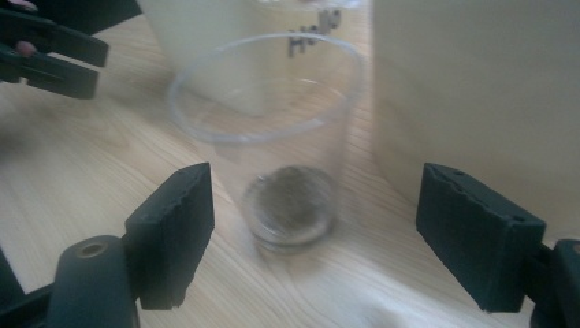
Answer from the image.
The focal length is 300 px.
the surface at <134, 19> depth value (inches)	18.5
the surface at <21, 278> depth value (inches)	6.7
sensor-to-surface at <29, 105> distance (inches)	12.3
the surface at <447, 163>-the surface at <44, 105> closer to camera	surface at <447, 163>
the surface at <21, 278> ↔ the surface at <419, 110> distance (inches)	9.1
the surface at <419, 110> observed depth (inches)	5.0
